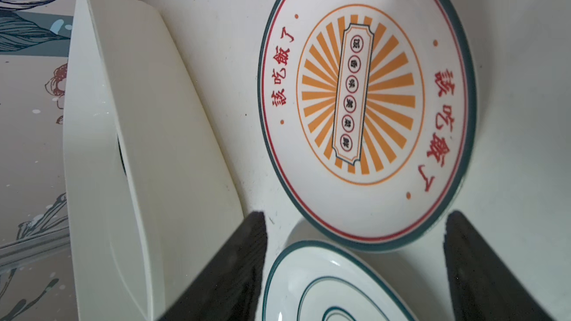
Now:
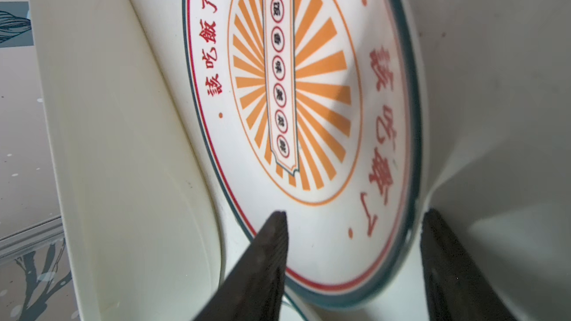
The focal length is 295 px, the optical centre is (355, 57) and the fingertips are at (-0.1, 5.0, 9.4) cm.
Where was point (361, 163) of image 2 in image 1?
[420, 145]
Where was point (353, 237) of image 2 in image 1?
[410, 197]
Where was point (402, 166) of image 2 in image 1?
[459, 139]
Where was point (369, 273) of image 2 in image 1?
[426, 216]
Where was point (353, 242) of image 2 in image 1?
[410, 201]
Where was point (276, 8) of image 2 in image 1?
[356, 42]
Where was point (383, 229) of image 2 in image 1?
[439, 183]
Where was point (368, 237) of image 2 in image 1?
[425, 192]
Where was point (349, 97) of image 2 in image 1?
[413, 103]
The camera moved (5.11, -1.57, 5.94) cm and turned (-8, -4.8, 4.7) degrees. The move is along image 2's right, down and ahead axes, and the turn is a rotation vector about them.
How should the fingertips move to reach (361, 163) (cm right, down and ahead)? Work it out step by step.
Same point in image 1: (420, 145)
Lens distortion: small
Corrected for the turn = (420, 145) rotated by (8, 4.8, -4.7) degrees = (449, 97)
Parallax in x = 449 - 361 = 88 px
Pixels from centre = 449 - 355 = 94 px
Depth = (focal length · move right - pixels from centre · move ahead) / parallax = (295 · 5.11 - 94 · 5.94) / 88 = (1507.45 - 558.36) / 88 = 949.09 / 88 = 10.8 cm
Right of the camera ≈ 0.2 cm
Down from the camera ≈ 3.6 cm
Offset = (right, down, depth) - fingertips = (0.2, 3.6, 10.8) - (-0.1, 5.0, 9.4) = (0.3, -1.4, 1.4) cm
Between the fingers? no
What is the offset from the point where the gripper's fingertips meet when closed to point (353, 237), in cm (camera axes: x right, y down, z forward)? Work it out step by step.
Same point in image 1: (410, 197)
Lens distortion: small
Corrected for the turn = (410, 197) rotated by (8, 4.8, -4.7) degrees = (442, 146)
Parallax in y = 146 - 237 = -91 px
Pixels from centre = 146 - 57 = 89 px
Depth = (focal length · move down - pixels from centre · move ahead) / parallax = (295 · (-1.57) - 89 · 5.94) / (-91) = (-463.15 - 528.66) / (-91) = -991.81 / (-91) = 10.9 cm
Right of the camera ≈ -0.1 cm
Down from the camera ≈ 6.2 cm
Offset = (right, down, depth) - fingertips = (-0.1, 6.2, 10.9) - (-0.1, 5.0, 9.4) = (0.0, 1.2, 1.5) cm
Between the fingers? maybe
